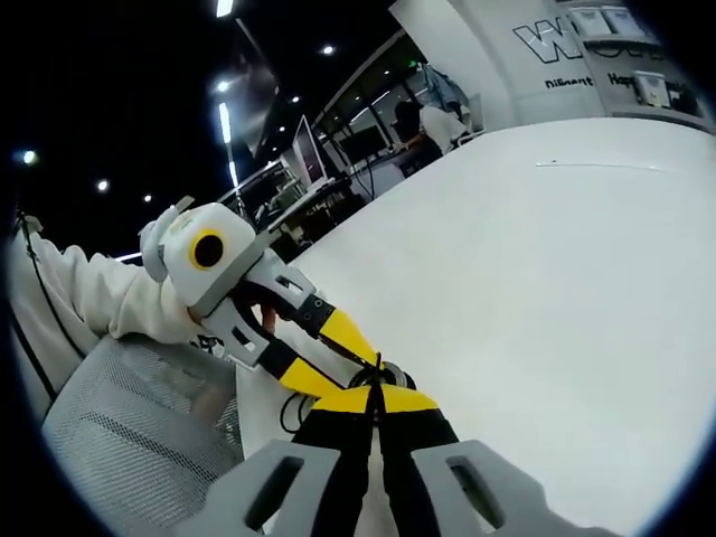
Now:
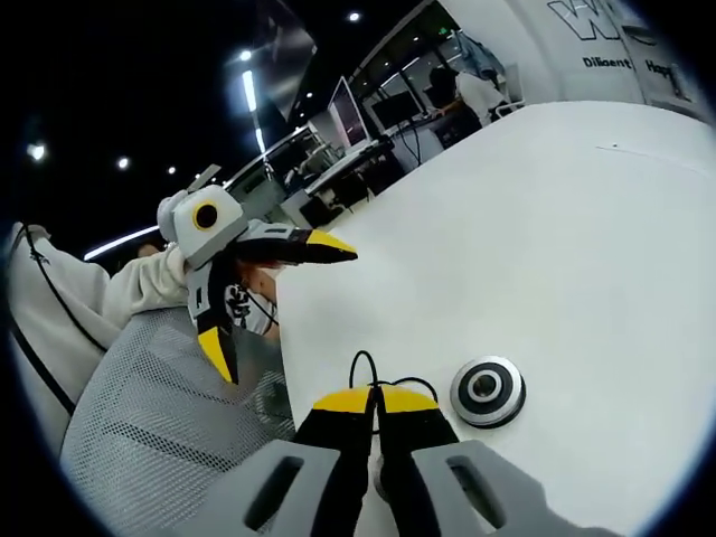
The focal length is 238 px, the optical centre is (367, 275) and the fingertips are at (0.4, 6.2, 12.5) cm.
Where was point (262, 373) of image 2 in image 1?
[228, 400]
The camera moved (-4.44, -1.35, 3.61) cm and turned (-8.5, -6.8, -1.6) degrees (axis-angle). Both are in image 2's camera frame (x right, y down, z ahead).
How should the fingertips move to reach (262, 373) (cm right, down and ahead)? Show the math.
In image 1: (228, 400)
Lens distortion: too large to triangulate
Depth by eye ≈ 24.8 cm
Right of the camera ≈ -12.6 cm
Down from the camera ≈ 11.7 cm
Offset = (right, down, depth) − fingertips = (-12.6, 11.7, 24.8) − (0.4, 6.2, 12.5) = (-13.0, 5.5, 12.3) cm
Between the fingers? no
